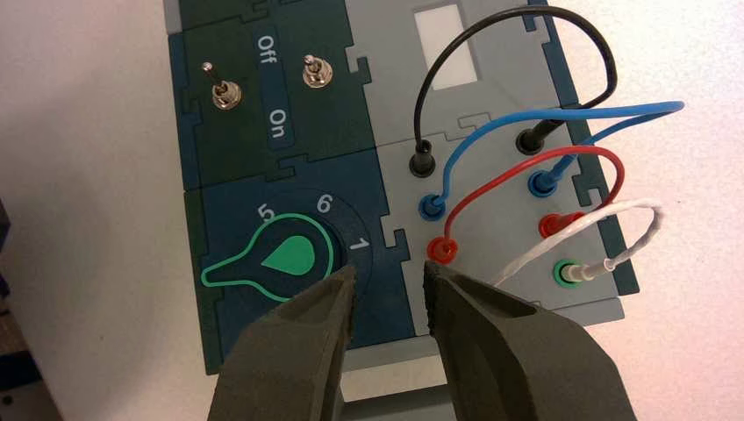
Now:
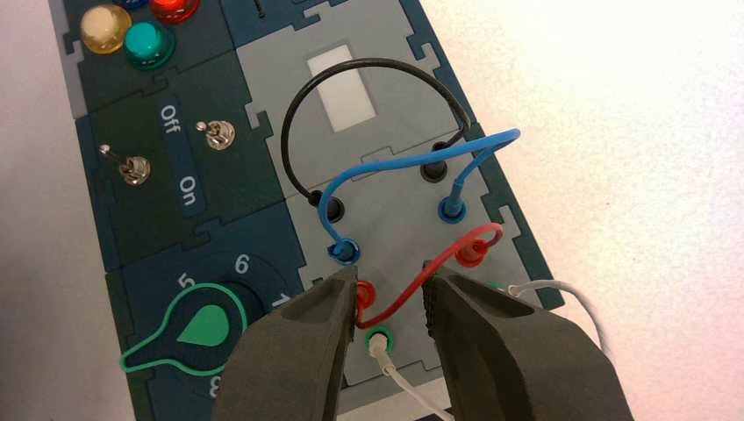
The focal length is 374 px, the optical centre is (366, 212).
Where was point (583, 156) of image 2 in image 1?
[651, 160]
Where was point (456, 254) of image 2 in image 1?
[540, 227]
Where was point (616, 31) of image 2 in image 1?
[707, 40]
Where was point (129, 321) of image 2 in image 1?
[203, 241]
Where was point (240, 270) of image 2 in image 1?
[322, 209]
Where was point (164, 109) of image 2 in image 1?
[262, 38]
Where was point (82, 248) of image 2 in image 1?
[135, 170]
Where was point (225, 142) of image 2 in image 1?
[321, 81]
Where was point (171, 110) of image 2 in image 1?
[269, 41]
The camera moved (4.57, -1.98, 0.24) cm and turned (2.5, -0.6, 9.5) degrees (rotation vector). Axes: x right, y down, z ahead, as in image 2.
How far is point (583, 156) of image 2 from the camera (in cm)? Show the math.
Same point in image 1: (651, 160)
Lens distortion: small
With the camera's turn undone = (651, 160) rotated by (-2.5, 0.6, -9.5) degrees = (644, 130)
Shift in x = 644 - 583 = 61 px
Pixels from centre = 644 - 366 = 278 px
Depth = (focal length * move right - pixels from centre * move ahead) / shift = (374 * 4.57 - 278 * 0.24) / 61 = (1709.18 - 66.72) / 61 = 1642.46 / 61 = 26.9 cm
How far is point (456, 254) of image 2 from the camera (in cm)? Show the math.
Same point in image 1: (540, 227)
Lens distortion: small
With the camera's turn undone = (540, 227) rotated by (-2.5, 0.6, -9.5) degrees = (546, 214)
Shift in x = 546 - 456 = 90 px
Pixels from centre = 546 - 366 = 180 px
Depth = (focal length * move right - pixels from centre * move ahead) / shift = (374 * 4.57 - 180 * 0.24) / 90 = (1709.18 - 43.2) / 90 = 1665.98 / 90 = 18.5 cm
